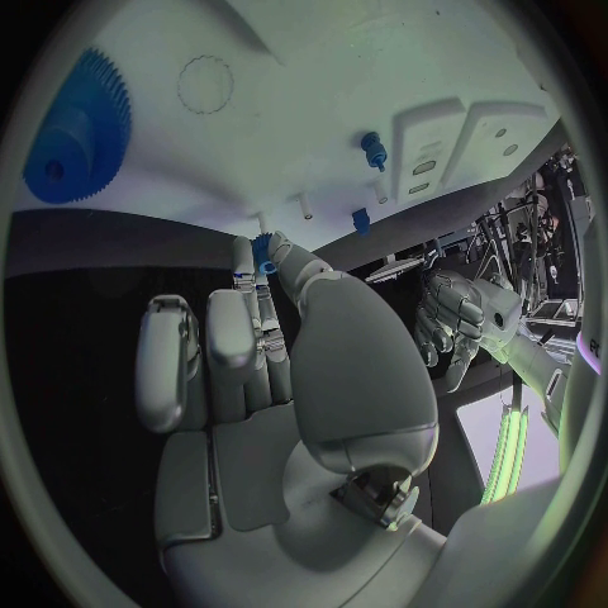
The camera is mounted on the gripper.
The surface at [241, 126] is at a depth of 66 mm.
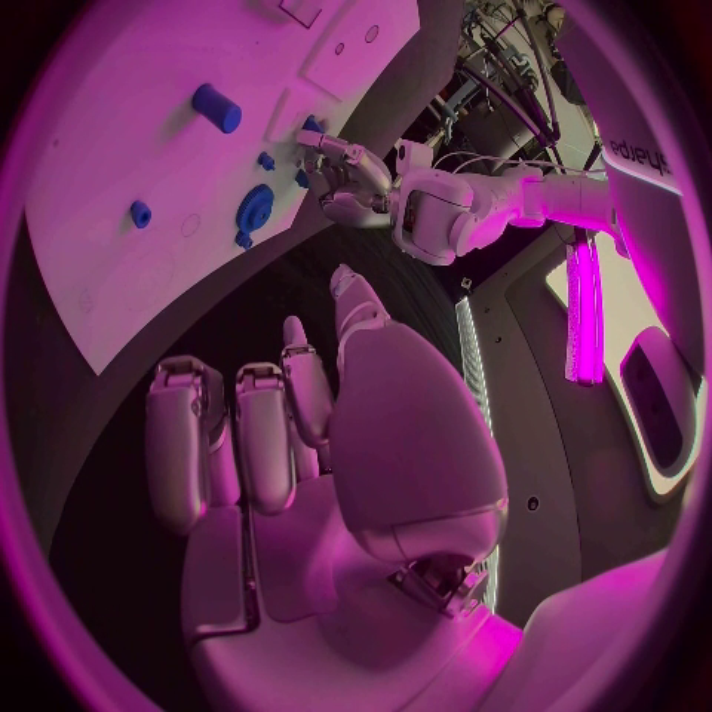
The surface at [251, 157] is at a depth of 160 mm.
